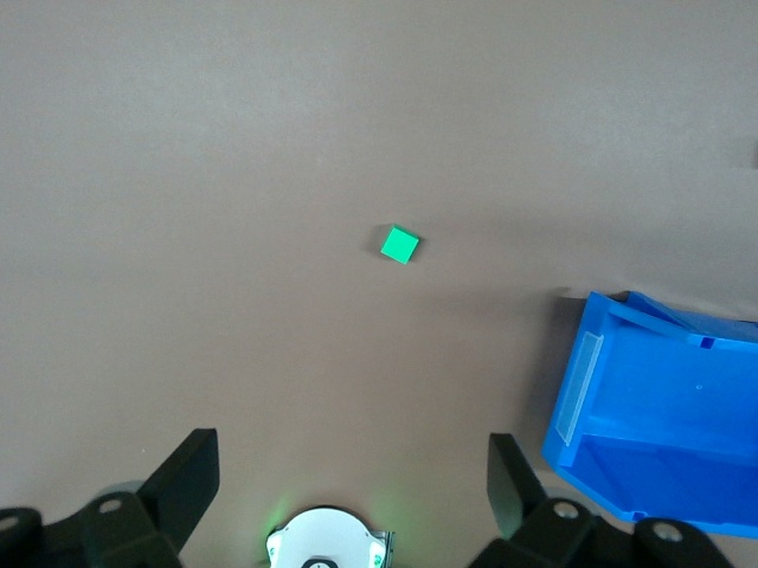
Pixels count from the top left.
1. What distance separates the green block at [400, 243] from the camera, in inches?
It's roughly 23 in from the lens.
2. Does a 0.7 in opening suffice to grasp the green block at [400, 243] across its width? Answer yes or no.
no
